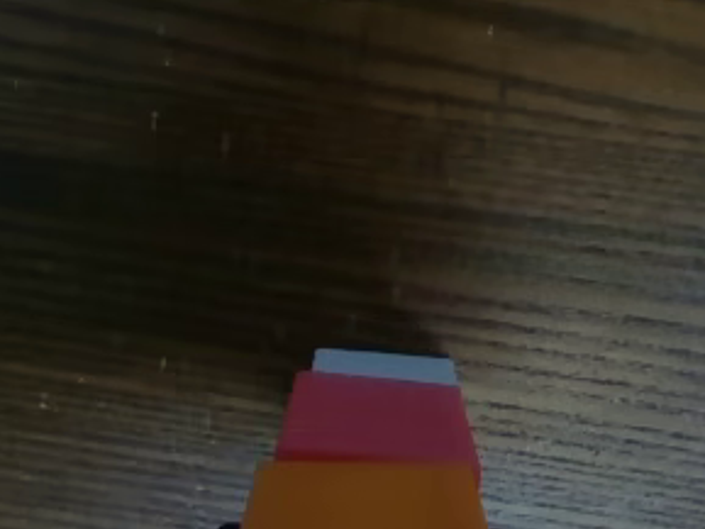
For the red cube at 372,420 versus pixel 518,496, the deeper object is pixel 518,496.
Relative to the camera, pixel 569,32 sits at a depth of 0.136 metres.
Measured from the camera, pixel 691,142 is 0.139 metres away.
